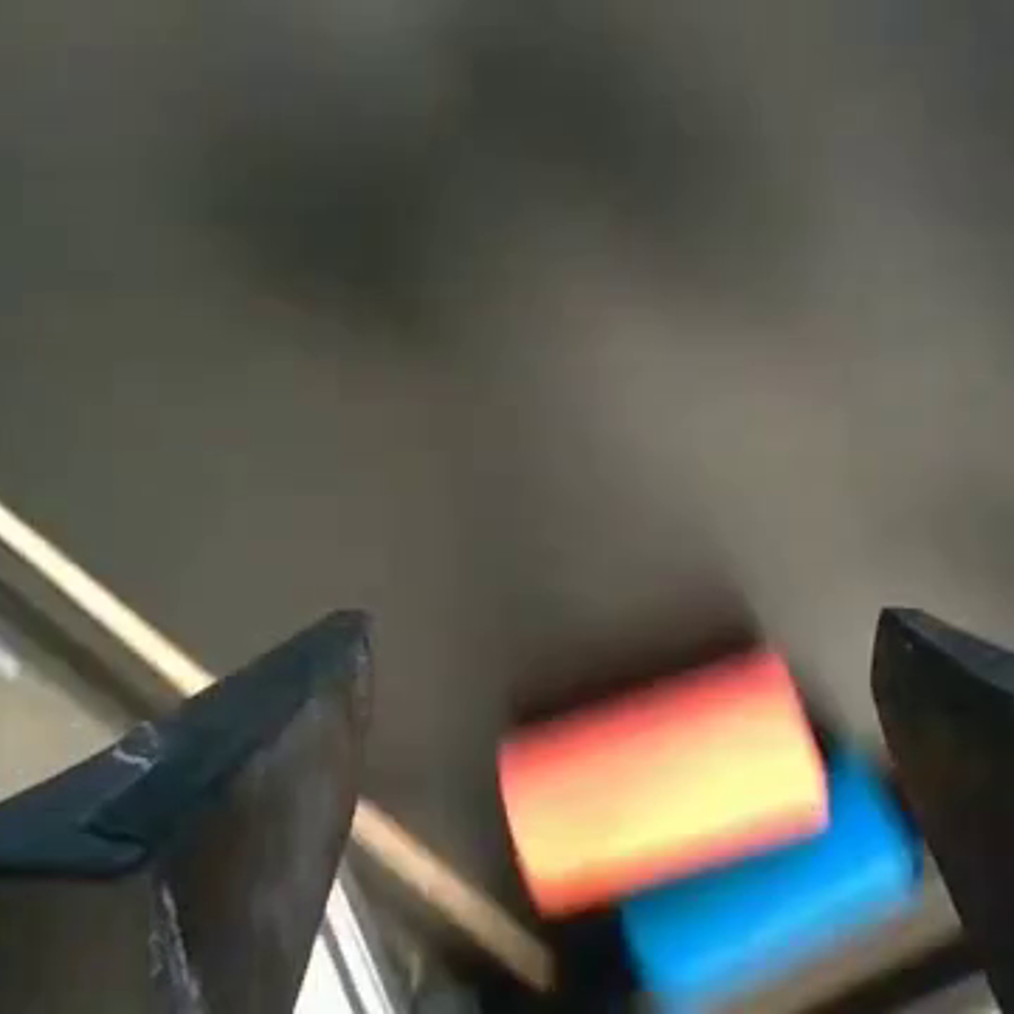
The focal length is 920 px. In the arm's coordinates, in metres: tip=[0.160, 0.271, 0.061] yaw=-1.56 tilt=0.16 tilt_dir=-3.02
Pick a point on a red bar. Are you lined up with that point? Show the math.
Red bar: pixel (666, 775)
Going straight down, the gripper lands at: (606, 394)
Error right in the picture ≈ 0.013 m
Error up in the picture ≈ -0.076 m
Picture right, in the arm's axes = (cos(yaw), sin(yaw)) = (cos(-1.56), sin(-1.56)) = (0.011, -1.000)
Picture up, in the arm's axes = (-sin(yaw), cos(yaw)) = (1.000, 0.011)
Move = error right × picture right + error up × picture up = 0.013 × (0.011, -1.000) + (-0.076) × (1.000, 0.011) = (-0.076, -0.014) m
Target = tip + move = (0.160, 0.271) + (-0.076, -0.014) = (0.084, 0.257) m
Length of the move = √((-0.076)² + (-0.014)²) = 0.077 m
Lined up (within 0.02 m)? 0.077 ≥ 0.02, so no
